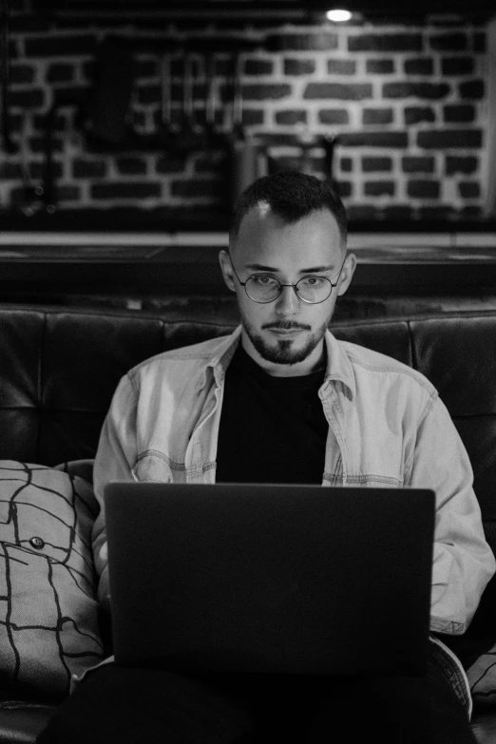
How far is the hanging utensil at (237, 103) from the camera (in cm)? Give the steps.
Endpoints: (239, 53), (238, 141)
Real size ≈ 39.3 cm
Size in pixels = √((239 - 238)² + (141 - 53)²) = 88 px
Focal length ≈ 880 px
Depth = focal length × real size / size in pixels = 880 × 39.3 / 88 = 393.0 cm
